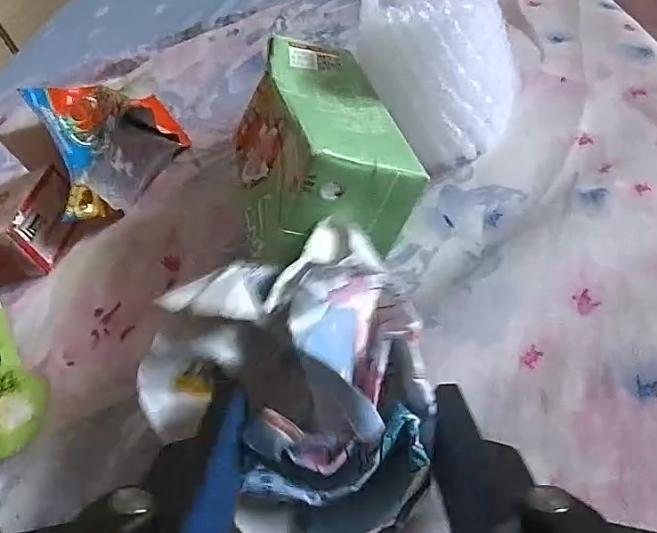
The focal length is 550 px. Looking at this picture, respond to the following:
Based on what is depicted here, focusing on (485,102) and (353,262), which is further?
(485,102)

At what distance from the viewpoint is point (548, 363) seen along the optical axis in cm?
12.4

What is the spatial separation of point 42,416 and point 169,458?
4.73 inches

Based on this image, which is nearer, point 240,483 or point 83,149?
point 240,483

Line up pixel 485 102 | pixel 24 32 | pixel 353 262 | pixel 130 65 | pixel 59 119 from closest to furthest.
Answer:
pixel 353 262, pixel 485 102, pixel 59 119, pixel 130 65, pixel 24 32

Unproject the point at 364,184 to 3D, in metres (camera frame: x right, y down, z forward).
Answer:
(0.008, -0.019, 0.128)

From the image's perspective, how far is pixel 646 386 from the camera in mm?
110

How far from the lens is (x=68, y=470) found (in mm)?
157

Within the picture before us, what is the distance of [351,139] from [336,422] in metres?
0.068

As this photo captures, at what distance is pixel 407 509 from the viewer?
104 millimetres

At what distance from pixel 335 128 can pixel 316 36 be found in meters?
0.177

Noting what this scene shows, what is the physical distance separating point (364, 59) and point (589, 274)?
95 mm

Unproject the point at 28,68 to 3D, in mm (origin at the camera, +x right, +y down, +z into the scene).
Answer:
(-548, -356, 843)

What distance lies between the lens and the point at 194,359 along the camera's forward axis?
0.389 ft

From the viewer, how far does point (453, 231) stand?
0.162 metres

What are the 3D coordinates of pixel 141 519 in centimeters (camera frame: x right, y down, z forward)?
(-2.8, 3.8, 7.2)

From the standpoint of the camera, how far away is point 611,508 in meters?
0.096

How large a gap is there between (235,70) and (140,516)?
0.889 feet

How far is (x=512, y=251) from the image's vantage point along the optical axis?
148 mm

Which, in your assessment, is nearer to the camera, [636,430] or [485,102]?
[636,430]

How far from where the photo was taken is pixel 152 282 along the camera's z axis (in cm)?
20.3

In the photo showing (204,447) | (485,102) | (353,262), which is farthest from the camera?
(485,102)

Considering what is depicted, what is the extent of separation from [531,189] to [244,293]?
9.7 centimetres
